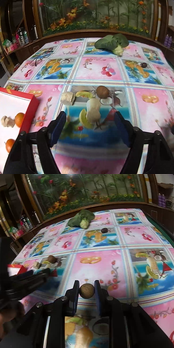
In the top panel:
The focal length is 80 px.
range to the round brown fruit seen at (x=102, y=92): 151 millimeters
the pale cut chunk seen at (x=93, y=111) distance to camera: 143 millimeters
the pale ridged block seen at (x=68, y=98) width: 26 millimeters
the round brown fruit seen at (x=102, y=92) real width: 26 millimeters
